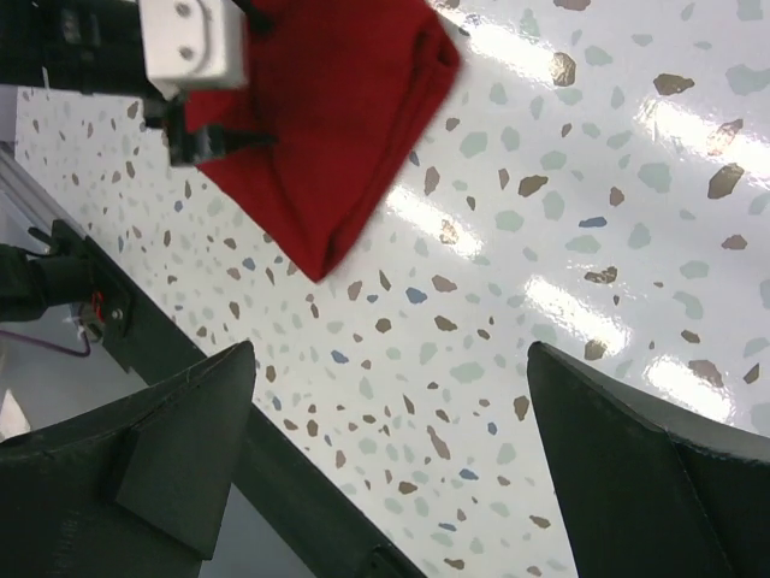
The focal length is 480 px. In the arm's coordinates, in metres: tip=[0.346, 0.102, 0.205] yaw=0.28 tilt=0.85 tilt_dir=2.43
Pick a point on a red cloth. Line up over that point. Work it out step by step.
Red cloth: pixel (354, 75)
Where the gripper would land: (551, 274)
Gap right in the image ≈ -0.151 m
Gap up in the image ≈ 0.142 m
Image right, in the arm's axes = (cos(yaw), sin(yaw)) = (cos(0.28), sin(0.28)) = (0.961, 0.276)
Image up, in the arm's axes = (-sin(yaw), cos(yaw)) = (-0.276, 0.961)
Move = gap right × image right + gap up × image up = -0.151 × (0.961, 0.276) + 0.142 × (-0.276, 0.961) = (-0.184, 0.095) m
Goal = tip + move = (0.346, 0.102) + (-0.184, 0.095) = (0.162, 0.197) m
Length of the move = √((-0.184)² + 0.095²) = 0.207 m
Lined up before moving (within 0.02 m)? 0.207 ≥ 0.02, so no
